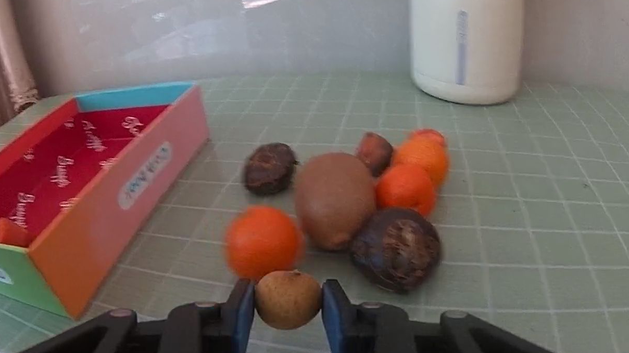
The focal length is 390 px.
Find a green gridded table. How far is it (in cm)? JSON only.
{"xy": [558, 208], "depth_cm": 22.8}
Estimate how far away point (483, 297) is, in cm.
18.3
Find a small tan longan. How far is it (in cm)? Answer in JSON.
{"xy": [288, 300], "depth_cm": 11.8}
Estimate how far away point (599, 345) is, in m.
0.139
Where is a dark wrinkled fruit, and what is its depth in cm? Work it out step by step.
Location: (397, 248)
Opposite edges: (370, 281), (425, 218)
Size in the image = √((425 - 370)² + (281 - 218)²) = 84 px
Real size ≈ 4.3 cm
Depth = focal length × real size / size in the image = 390 × 4.3 / 84 = 20.0 cm
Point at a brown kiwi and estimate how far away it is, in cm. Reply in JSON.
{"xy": [335, 198], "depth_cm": 20.9}
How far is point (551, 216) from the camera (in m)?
0.223
